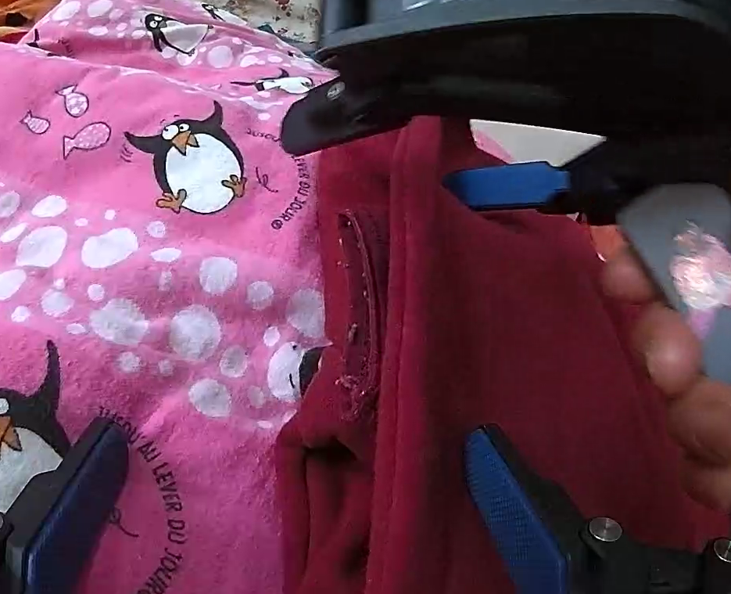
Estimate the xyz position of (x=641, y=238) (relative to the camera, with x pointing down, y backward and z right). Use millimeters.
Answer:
(-14, -99, 65)

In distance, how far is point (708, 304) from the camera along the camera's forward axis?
0.278 ft

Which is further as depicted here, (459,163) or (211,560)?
(459,163)

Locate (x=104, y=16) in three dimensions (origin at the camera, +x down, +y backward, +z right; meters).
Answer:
(-0.207, -0.267, -0.180)

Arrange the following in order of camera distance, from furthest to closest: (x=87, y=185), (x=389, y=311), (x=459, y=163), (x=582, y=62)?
(x=459, y=163) > (x=87, y=185) > (x=389, y=311) > (x=582, y=62)

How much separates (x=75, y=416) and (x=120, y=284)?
5.3 centimetres

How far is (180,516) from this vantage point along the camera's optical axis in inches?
3.88

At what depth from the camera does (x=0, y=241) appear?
13.0cm

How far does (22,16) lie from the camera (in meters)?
0.336

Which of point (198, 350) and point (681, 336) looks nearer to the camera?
point (681, 336)

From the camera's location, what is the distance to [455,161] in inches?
8.43

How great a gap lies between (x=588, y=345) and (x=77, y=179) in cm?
20.5

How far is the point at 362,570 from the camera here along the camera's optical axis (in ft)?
0.348

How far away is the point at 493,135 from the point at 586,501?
0.646 metres

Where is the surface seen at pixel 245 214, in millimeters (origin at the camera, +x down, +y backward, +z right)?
(-30, -168, -43)

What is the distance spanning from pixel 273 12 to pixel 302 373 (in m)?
0.719

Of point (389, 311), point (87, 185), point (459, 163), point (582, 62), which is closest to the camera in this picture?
point (582, 62)

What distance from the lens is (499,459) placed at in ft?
0.330

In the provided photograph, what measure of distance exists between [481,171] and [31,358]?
0.180 m

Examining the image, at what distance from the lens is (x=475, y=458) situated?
111 millimetres

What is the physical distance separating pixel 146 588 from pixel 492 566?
0.274 ft

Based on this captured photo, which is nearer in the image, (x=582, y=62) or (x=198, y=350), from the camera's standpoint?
(x=582, y=62)

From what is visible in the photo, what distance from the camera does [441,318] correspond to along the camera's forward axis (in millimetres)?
135
